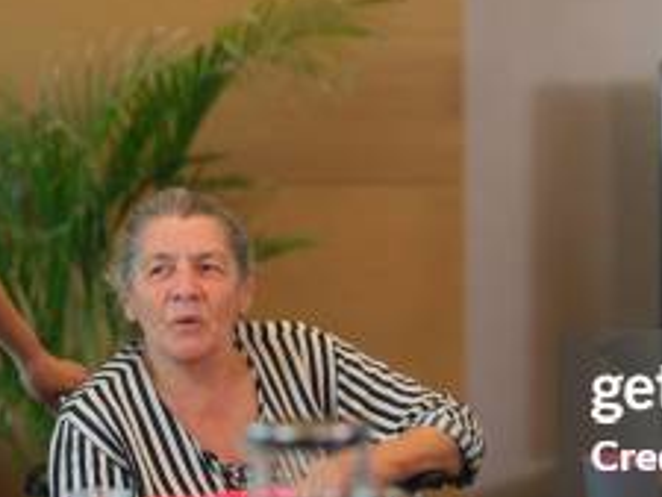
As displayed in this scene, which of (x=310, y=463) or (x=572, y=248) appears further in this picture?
(x=572, y=248)

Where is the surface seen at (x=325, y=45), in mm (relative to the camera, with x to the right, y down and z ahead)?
(-13, -447, 4550)

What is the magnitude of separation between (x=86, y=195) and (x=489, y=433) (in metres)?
1.21

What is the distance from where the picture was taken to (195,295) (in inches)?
106

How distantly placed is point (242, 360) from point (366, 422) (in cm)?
19

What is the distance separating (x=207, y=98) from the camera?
4.32m

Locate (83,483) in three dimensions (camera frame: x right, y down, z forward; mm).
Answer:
(-302, 288, 2532)

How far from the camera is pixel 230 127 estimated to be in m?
4.61

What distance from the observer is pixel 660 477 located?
3.42m

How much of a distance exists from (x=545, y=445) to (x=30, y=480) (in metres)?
2.26

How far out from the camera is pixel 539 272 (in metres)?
4.87

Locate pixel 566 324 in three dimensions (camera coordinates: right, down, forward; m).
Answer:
(0.56, 0.18, 4.88)

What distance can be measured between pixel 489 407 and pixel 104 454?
244 cm

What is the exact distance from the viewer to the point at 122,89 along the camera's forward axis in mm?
4348

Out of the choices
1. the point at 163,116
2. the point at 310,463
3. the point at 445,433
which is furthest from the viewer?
the point at 163,116

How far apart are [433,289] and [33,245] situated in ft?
3.09

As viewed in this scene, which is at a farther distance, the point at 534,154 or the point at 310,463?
the point at 534,154

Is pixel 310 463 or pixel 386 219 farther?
pixel 386 219

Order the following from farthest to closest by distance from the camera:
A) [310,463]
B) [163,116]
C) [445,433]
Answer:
[163,116] > [445,433] > [310,463]

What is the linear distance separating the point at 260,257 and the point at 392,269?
34cm

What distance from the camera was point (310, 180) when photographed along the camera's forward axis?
4.64 m

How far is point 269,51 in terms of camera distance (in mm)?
4366

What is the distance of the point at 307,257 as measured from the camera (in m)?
4.67
